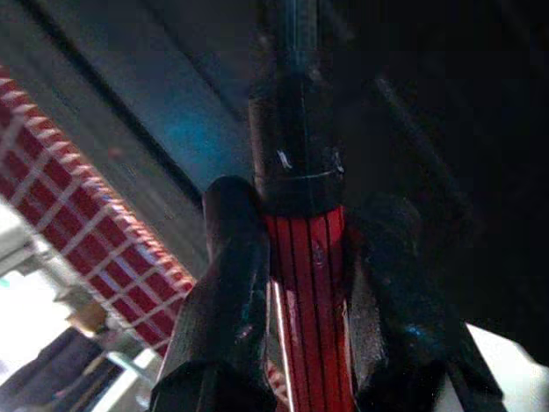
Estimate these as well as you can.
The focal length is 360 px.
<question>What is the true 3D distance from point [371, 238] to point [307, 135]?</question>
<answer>2.7 cm</answer>
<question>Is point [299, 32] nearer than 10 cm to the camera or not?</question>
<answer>Yes</answer>
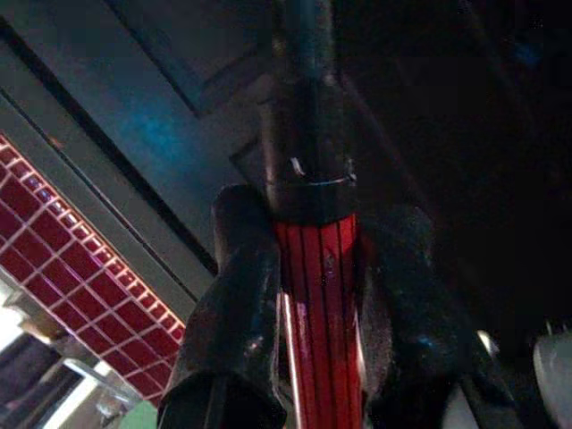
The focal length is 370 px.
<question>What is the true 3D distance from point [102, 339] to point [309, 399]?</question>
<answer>47.1 cm</answer>
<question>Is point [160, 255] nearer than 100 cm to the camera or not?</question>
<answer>Yes</answer>
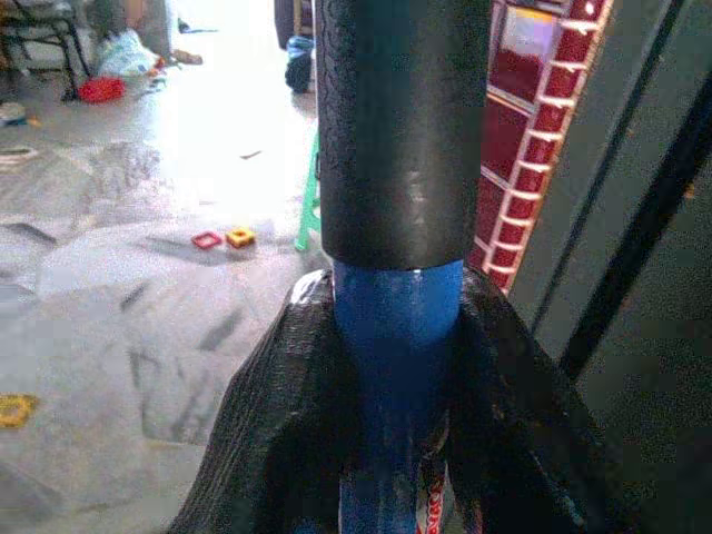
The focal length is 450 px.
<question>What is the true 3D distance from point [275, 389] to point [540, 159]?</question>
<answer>24.7 cm</answer>
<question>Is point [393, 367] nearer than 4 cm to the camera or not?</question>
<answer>No</answer>
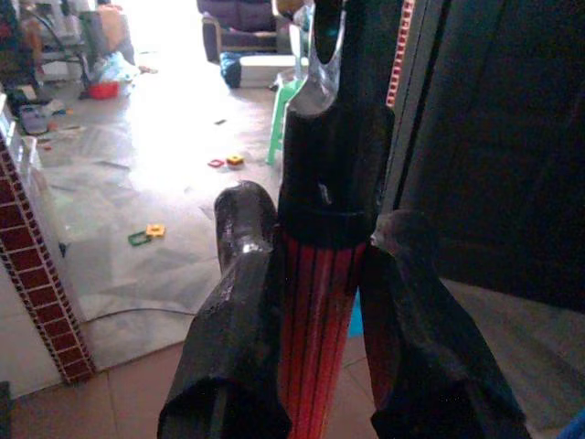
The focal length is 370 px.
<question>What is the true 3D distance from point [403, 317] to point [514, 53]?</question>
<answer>104.9 cm</answer>
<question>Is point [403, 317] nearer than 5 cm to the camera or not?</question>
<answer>No</answer>
